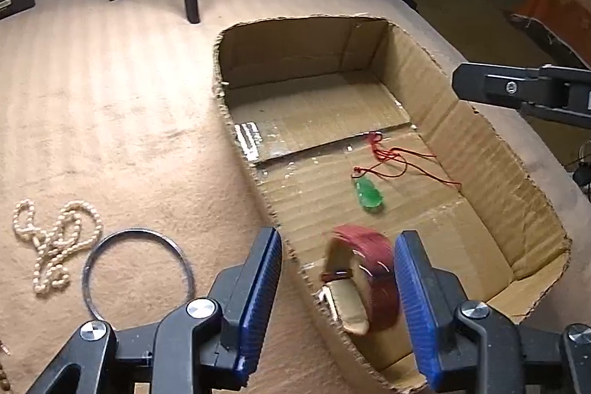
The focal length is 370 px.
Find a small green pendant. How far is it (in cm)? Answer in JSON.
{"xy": [369, 196], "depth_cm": 26.1}
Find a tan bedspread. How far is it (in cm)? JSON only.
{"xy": [84, 96], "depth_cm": 25.5}
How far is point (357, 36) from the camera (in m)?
0.322
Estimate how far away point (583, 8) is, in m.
1.203
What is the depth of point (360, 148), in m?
0.290
